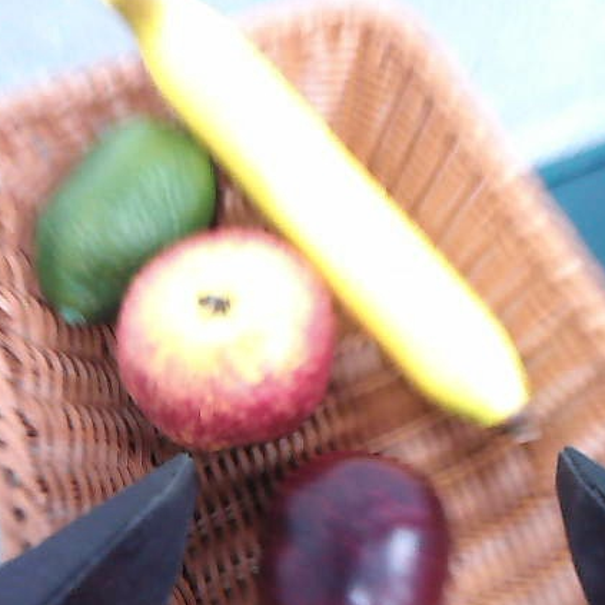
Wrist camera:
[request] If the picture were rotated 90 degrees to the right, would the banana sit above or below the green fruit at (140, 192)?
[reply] below
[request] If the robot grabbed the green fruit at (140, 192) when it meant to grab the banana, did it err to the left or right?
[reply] left
